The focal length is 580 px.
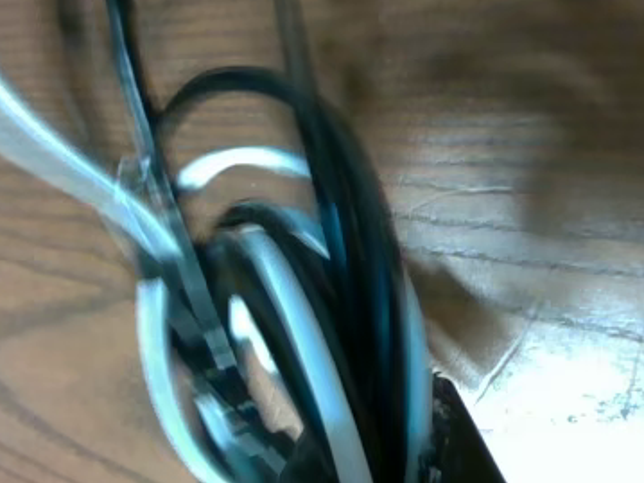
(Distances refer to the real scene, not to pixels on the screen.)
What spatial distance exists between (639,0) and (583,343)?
0.257 feet

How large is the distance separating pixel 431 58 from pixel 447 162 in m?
0.026

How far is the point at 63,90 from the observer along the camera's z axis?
0.201 m

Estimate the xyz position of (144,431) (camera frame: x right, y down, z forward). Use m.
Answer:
(-0.063, 0.069, 0.217)

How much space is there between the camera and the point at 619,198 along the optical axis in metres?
0.126

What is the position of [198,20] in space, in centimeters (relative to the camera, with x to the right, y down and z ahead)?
(-3.5, -6.4, 17.0)

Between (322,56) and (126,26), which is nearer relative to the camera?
(322,56)

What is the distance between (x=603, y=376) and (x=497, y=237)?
4.2 centimetres

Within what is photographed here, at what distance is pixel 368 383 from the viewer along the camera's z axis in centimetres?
8.8

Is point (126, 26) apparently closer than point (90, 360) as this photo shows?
Yes

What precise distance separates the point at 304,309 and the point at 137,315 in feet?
0.421

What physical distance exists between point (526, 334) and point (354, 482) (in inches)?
3.37

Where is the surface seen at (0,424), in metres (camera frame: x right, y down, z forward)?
(-0.135, 0.078, 0.259)

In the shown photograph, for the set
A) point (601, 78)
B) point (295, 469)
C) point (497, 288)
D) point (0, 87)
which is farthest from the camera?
point (0, 87)

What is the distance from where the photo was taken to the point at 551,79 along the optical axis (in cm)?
12.8

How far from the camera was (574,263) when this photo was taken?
0.134 metres

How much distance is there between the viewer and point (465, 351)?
0.151 meters

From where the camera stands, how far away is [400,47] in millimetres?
143

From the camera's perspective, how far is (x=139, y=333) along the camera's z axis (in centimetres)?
20.7

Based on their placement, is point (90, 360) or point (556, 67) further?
point (90, 360)

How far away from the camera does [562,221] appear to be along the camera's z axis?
133mm

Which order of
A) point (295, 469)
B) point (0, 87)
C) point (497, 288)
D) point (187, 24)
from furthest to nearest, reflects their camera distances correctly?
point (0, 87) → point (187, 24) → point (497, 288) → point (295, 469)

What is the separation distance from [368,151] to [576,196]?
0.176 ft
